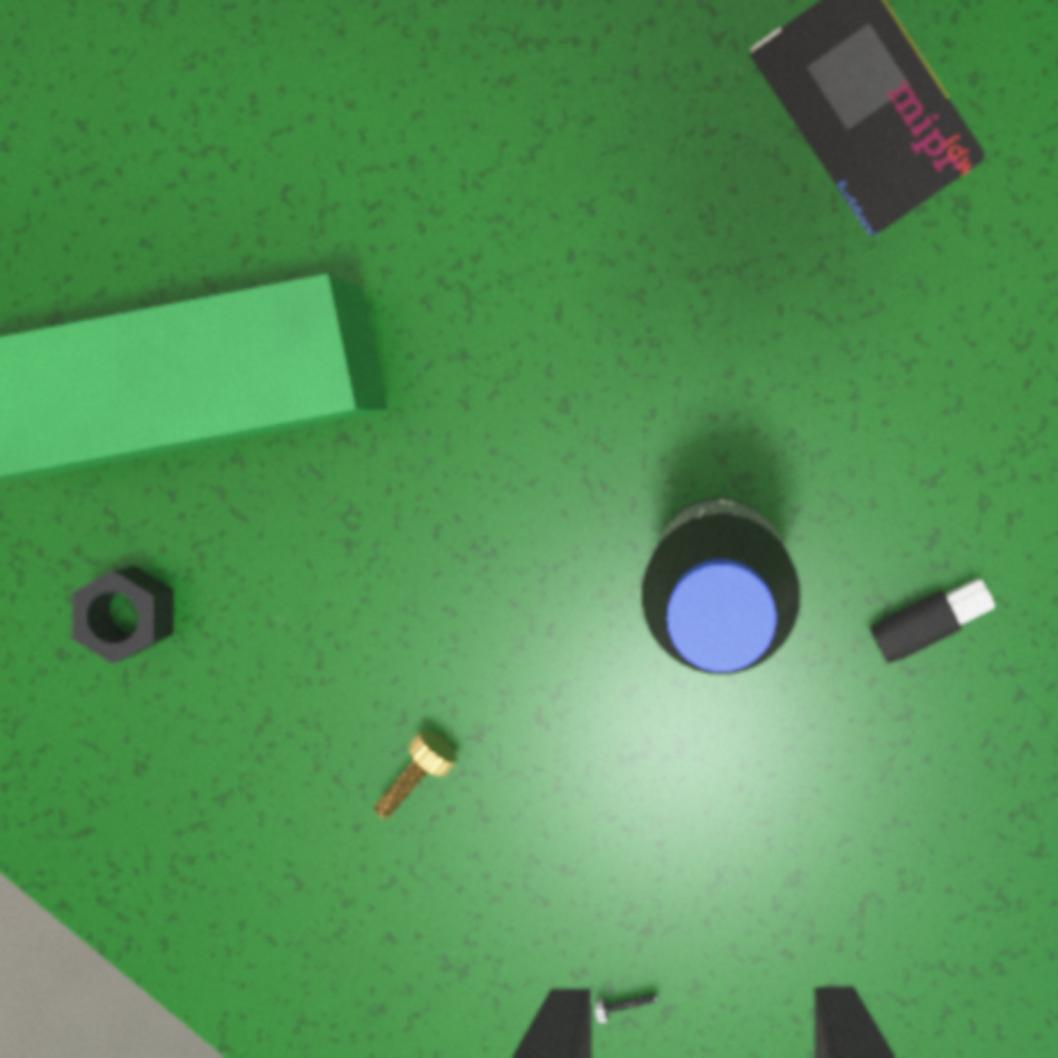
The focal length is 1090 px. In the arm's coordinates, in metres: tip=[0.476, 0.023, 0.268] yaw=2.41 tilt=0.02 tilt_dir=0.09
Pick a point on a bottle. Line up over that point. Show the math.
Bottle: at (720, 589)
Where the gripper would land: (709, 668)
Gap right in the image: about 0.003 m
Gap up in the image: about 0.030 m
Image right, in the arm's axes = (cos(yaw), sin(yaw)) = (cos(2.41), sin(2.41)) = (-0.744, 0.668)
Image up, in the arm's axes = (-sin(yaw), cos(yaw)) = (-0.668, -0.744)
Move = gap right * image right + gap up * image up = 0.003 * (-0.744, 0.668) + 0.030 * (-0.668, -0.744) = (-0.022, -0.020) m
New position = tip + move = (0.476, 0.023) + (-0.022, -0.020) = (0.454, 0.003) m
Distance to move = sqrt((-0.022)^2 + (-0.020)^2) = 0.030 m
Already lined up (within 0.02 m)? 0.030 >= 0.02, so no
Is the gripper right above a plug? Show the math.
Plug: at (928, 621)
Where the gripper would land: (709, 668)
Gap right in the image: about 0.084 m
Gap up in the image: about -0.001 m
Image right, in the arm's axes = (cos(yaw), sin(yaw)) = (cos(2.41), sin(2.41)) = (-0.744, 0.668)
Image up, in the arm's axes = (-sin(yaw), cos(yaw)) = (-0.668, -0.744)
Move = gap right * image right + gap up * image up = 0.084 * (-0.744, 0.668) + (-0.001) * (-0.668, -0.744) = (-0.062, 0.057) m
New position = tip + move = (0.476, 0.023) + (-0.062, 0.057) = (0.414, 0.080) m
Distance to move = sqrt((-0.062)^2 + 0.057^2) = 0.084 m
Lined up (within 0.02 m)? 0.084 >= 0.02, so no
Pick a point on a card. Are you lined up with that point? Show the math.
Card: at (866, 104)
Where the gripper would land: (709, 668)
Gap right in the image: about 0.062 m
Gap up in the image: about 0.198 m
Image right, in the arm's axes = (cos(yaw), sin(yaw)) = (cos(2.41), sin(2.41)) = (-0.744, 0.668)
Image up, in the arm's axes = (-sin(yaw), cos(yaw)) = (-0.668, -0.744)
Move = gap right * image right + gap up * image up = 0.062 * (-0.744, 0.668) + 0.198 * (-0.668, -0.744) = (-0.178, -0.106) m
New position = tip + move = (0.476, 0.023) + (-0.178, -0.106) = (0.298, -0.083) m
Distance to move = sqrt((-0.178)^2 + (-0.106)^2) = 0.207 m
Lined up (within 0.02 m)? 0.207 >= 0.02, so no
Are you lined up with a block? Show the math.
Block: at (166, 379)
Where the gripper would land: (709, 668)
Gap right in the image: about -0.197 m
Gap up in the image: about 0.095 m
Image right, in the arm's axes = (cos(yaw), sin(yaw)) = (cos(2.41), sin(2.41)) = (-0.744, 0.668)
Image up, in the arm's axes = (-sin(yaw), cos(yaw)) = (-0.668, -0.744)
Move = gap right * image right + gap up * image up = -0.197 * (-0.744, 0.668) + 0.095 * (-0.668, -0.744) = (0.083, -0.202) m
New position = tip + move = (0.476, 0.023) + (0.083, -0.202) = (0.559, -0.179) m
Distance to move = sqrt(0.083^2 + (-0.202)^2) = 0.218 m
Lined up (within 0.02 m)? 0.218 >= 0.02, so no
